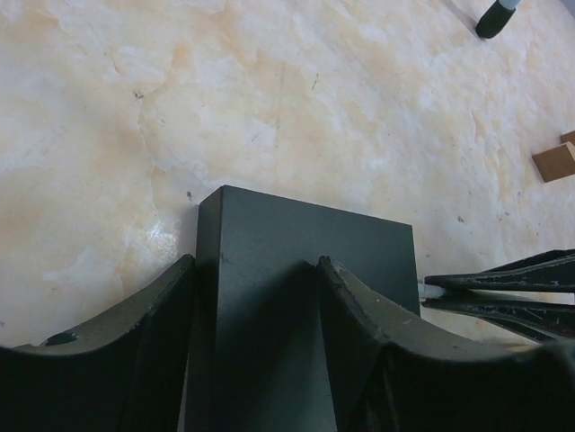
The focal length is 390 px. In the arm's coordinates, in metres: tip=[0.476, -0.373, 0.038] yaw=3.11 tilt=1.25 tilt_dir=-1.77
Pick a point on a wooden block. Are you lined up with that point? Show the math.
Wooden block: at (561, 161)
Going straight down, the gripper lands at: (257, 266)
Offset right in the image ~ 0.269 m
Offset up in the image ~ 0.110 m
Image right, in the arm's axes = (cos(yaw), sin(yaw)) = (cos(3.11), sin(3.11)) = (-1.000, 0.032)
Image up, in the arm's axes = (-sin(yaw), cos(yaw)) = (-0.032, -1.000)
Move = offset right * image right + offset up * image up = 0.269 * (-1.000, 0.032) + 0.110 * (-0.032, -1.000) = (-0.273, -0.101) m
Goal = tip + move = (0.476, -0.373) + (-0.273, -0.101) = (0.203, -0.474) m
Length of the move = sqrt((-0.273)**2 + (-0.101)**2) = 0.291 m
Lined up (within 0.02 m)? 0.291 >= 0.02, so no
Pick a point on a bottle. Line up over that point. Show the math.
Bottle: at (485, 27)
Going straight down, the gripper lands at: (257, 266)
Offset right in the image ~ 0.215 m
Offset up in the image ~ 0.223 m
Image right, in the arm's axes = (cos(yaw), sin(yaw)) = (cos(3.11), sin(3.11)) = (-1.000, 0.032)
Image up, in the arm's axes = (-sin(yaw), cos(yaw)) = (-0.032, -1.000)
Move = offset right * image right + offset up * image up = 0.215 * (-1.000, 0.032) + 0.223 * (-0.032, -1.000) = (-0.222, -0.216) m
Goal = tip + move = (0.476, -0.373) + (-0.222, -0.216) = (0.254, -0.589) m
Length of the move = sqrt((-0.222)**2 + (-0.216)**2) = 0.310 m
Lined up before moving (within 0.02 m)? 0.310 >= 0.02, so no
